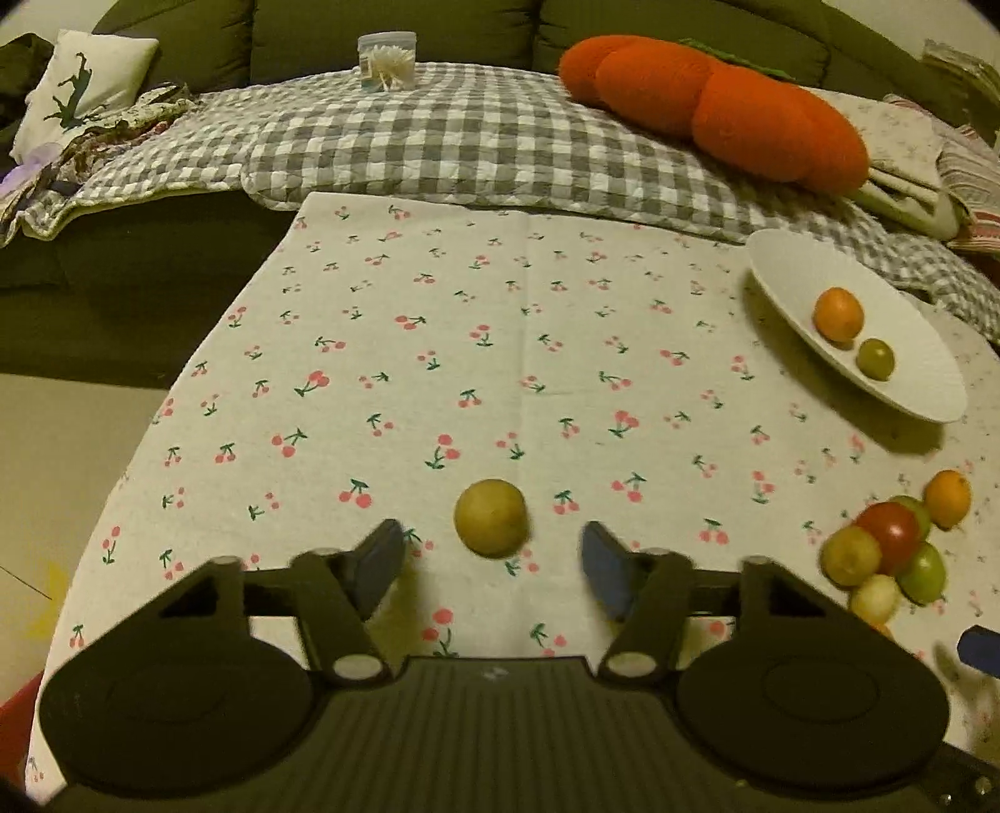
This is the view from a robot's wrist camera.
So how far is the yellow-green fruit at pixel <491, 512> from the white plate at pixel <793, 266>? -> Roughly 12.6 in.
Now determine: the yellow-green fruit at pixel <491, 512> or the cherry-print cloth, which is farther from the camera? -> That would be the cherry-print cloth.
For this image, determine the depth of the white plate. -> Somewhere near 11.9 in.
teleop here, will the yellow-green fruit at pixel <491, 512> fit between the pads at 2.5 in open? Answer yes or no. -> Yes.
